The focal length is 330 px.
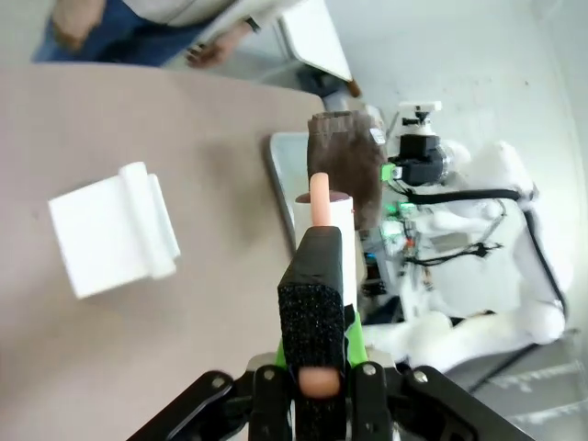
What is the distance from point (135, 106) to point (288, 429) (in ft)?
1.417

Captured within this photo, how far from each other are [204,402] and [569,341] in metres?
4.551

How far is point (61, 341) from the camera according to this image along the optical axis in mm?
256

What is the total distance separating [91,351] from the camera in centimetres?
28.3

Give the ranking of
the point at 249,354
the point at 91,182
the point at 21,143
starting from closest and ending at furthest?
the point at 21,143 → the point at 91,182 → the point at 249,354

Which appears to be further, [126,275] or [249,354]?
[249,354]

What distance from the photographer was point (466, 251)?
86.50 inches

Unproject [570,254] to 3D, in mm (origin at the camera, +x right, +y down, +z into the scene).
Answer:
(3030, 322, 2776)

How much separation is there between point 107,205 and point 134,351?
6.59 inches

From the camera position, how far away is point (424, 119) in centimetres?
54.6

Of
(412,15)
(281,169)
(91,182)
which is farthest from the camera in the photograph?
(412,15)

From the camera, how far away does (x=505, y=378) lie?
2.865m

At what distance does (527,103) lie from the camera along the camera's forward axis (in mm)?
2680

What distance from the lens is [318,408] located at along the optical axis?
95mm

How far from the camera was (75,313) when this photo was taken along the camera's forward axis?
278 millimetres

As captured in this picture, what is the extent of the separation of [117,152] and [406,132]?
1.530 ft

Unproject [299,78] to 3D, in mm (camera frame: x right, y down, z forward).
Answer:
(49, -1594, 3390)

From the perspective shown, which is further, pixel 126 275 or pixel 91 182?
pixel 91 182

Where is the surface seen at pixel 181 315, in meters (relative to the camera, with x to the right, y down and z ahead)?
(-0.145, 0.116, 0.403)

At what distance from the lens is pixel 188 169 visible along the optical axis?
0.463m

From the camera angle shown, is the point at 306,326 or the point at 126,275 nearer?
the point at 306,326

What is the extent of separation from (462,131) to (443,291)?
181.8 centimetres

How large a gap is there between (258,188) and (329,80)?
3149mm
